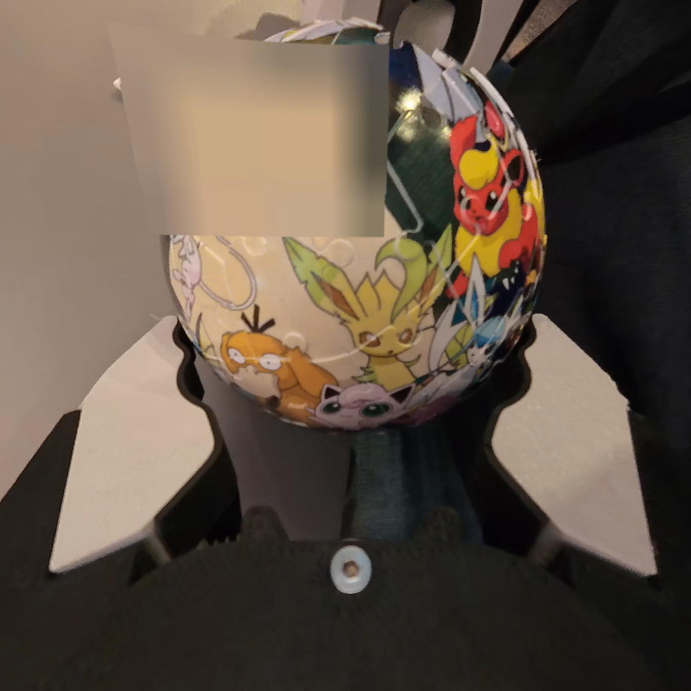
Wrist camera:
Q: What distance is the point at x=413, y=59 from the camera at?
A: 6.9 cm
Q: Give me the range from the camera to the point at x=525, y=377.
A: 8.8 cm
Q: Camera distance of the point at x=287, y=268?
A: 7.1 cm
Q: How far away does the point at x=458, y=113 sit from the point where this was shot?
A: 6.9 cm
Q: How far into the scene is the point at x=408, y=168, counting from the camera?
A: 6.6 cm
